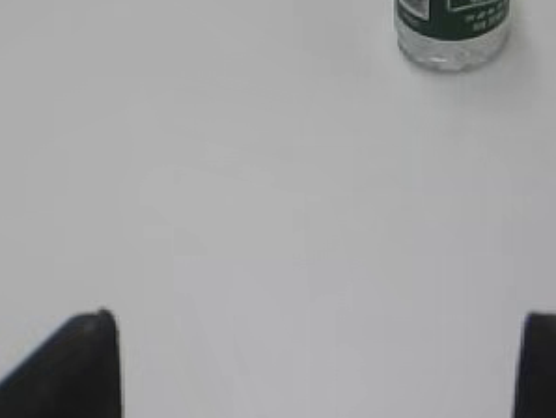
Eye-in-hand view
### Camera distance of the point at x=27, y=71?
505 millimeters

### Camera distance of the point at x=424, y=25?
448 millimeters

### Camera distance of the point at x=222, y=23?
513 millimeters

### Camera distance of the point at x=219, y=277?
411 millimeters

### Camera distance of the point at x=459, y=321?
385 millimeters

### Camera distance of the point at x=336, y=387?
374 millimeters

